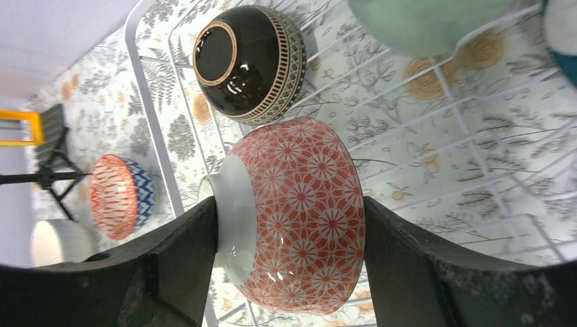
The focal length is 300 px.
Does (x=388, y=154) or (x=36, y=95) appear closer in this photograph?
(x=388, y=154)

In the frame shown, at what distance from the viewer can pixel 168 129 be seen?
0.416 meters

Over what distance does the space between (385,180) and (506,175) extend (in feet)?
0.294

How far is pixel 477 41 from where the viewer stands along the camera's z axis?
223 millimetres

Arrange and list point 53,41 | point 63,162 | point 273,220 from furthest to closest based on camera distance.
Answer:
point 63,162 > point 53,41 > point 273,220

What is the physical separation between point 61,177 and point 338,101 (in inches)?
19.62

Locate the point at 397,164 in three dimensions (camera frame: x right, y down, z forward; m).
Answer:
(0.093, -0.002, 0.258)

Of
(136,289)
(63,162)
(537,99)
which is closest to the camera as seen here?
(136,289)

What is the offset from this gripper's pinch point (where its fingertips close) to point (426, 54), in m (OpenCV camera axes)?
(0.091, -0.093, 0.047)

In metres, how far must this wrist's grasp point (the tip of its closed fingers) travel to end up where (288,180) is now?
0.031

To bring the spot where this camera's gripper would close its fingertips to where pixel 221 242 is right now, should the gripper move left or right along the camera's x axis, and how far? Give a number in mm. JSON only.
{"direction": "left", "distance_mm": 31}

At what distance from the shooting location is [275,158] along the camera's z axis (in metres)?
0.126

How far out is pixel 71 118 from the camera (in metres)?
0.565

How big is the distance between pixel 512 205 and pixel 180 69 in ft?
1.301

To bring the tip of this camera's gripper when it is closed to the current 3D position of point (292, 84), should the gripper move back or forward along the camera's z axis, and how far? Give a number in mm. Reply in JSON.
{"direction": "forward", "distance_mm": 111}

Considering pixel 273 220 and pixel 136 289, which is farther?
pixel 273 220

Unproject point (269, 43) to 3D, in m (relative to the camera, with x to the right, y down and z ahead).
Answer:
(-0.018, -0.100, 0.240)

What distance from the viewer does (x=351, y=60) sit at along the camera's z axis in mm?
275

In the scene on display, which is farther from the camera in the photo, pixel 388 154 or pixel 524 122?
pixel 388 154

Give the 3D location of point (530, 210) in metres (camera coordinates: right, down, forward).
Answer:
(0.174, 0.031, 0.212)

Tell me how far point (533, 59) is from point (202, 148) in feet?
1.119

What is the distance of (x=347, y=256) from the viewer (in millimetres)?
120

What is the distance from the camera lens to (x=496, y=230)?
0.731 ft

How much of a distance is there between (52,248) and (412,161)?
2.057 ft

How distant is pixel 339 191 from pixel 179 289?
69 millimetres

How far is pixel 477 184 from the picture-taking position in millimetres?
228

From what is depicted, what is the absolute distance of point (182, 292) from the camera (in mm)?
96
